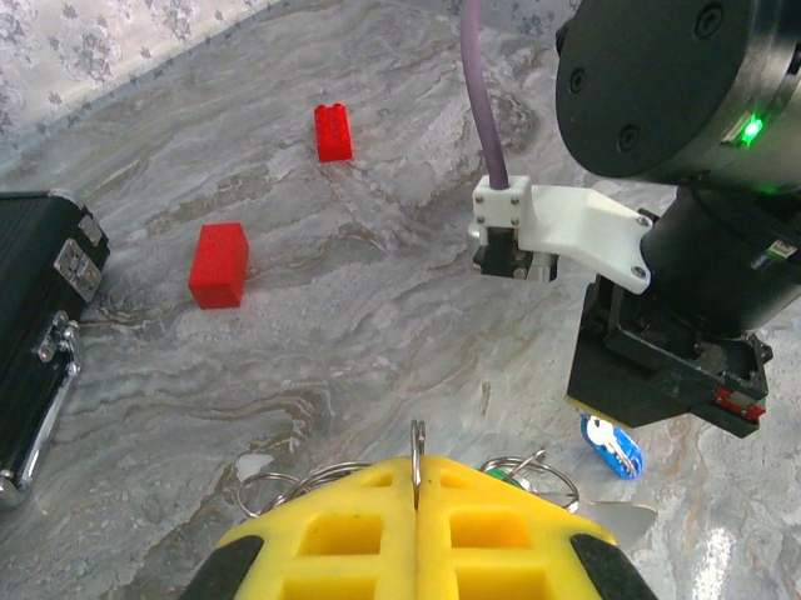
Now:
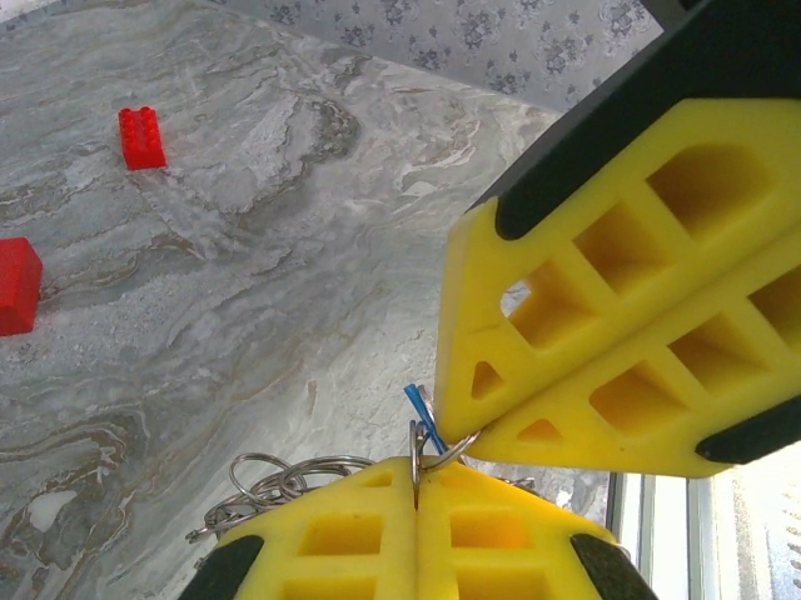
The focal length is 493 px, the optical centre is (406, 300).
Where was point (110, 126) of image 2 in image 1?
[305, 121]
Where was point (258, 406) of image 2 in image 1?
[433, 401]
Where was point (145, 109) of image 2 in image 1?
[337, 105]
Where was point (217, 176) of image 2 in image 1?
[398, 170]
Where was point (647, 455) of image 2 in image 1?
moved
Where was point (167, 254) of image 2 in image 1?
[351, 243]
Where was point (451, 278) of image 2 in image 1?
moved
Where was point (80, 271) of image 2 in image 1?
[278, 255]
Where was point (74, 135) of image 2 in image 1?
[275, 130]
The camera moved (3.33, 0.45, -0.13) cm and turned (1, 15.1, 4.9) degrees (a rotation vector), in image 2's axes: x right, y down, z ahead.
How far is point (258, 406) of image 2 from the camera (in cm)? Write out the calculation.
Same point in image 1: (433, 401)
Lens distortion: small
With the camera's turn undone = (433, 401) rotated by (-1, -15.1, -4.9) degrees = (311, 415)
Shift in x = 311 - 258 = 53 px
Pixels from centre = 311 - 406 = -95 px
Depth = (focal length * move right - pixels from centre * move ahead) / shift = (493 * 3.33 - (-95) * (-0.13)) / 53 = (1641.69 - 12.35) / 53 = 1629.34 / 53 = 30.7 cm
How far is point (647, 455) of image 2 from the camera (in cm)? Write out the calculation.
Same point in image 1: it moved, so can't triangulate
Depth: about 7.0 cm
